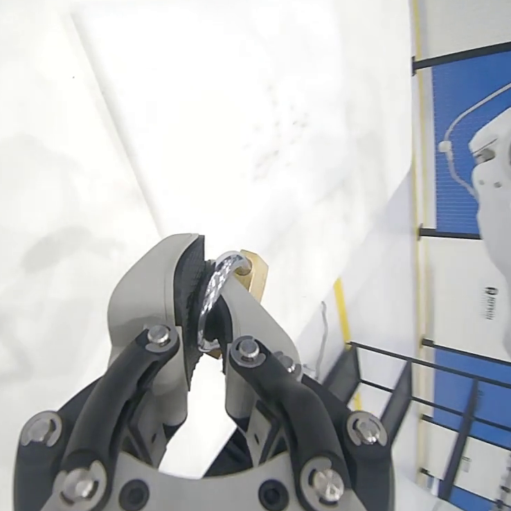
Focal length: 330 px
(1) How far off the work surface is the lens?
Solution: Approximately 18.1 cm
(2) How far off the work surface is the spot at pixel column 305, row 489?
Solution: Approximately 16.0 cm
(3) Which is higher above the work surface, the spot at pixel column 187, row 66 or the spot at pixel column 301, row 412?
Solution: The spot at pixel column 301, row 412
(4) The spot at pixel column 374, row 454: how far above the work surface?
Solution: Approximately 16.7 cm
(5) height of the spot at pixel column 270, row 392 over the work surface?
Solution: Approximately 14.3 cm
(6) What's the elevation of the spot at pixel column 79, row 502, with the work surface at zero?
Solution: Approximately 13.3 cm
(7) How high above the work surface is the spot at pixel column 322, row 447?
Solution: Approximately 15.9 cm
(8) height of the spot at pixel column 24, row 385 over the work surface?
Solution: Approximately 0.0 cm
